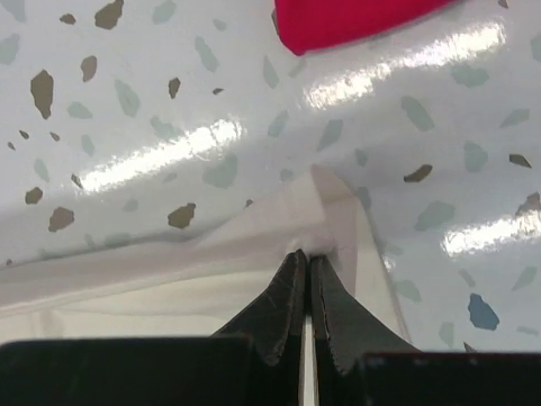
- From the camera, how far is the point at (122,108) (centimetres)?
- About 23.9 centimetres.
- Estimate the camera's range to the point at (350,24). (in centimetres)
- Somewhere near 17.9 centimetres.
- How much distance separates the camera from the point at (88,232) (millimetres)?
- Maybe 263 millimetres.
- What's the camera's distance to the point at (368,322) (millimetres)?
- It's roughly 87 millimetres from the lens.
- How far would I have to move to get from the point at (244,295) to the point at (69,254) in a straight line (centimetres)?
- Around 11.9 centimetres.
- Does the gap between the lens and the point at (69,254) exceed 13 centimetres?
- Yes
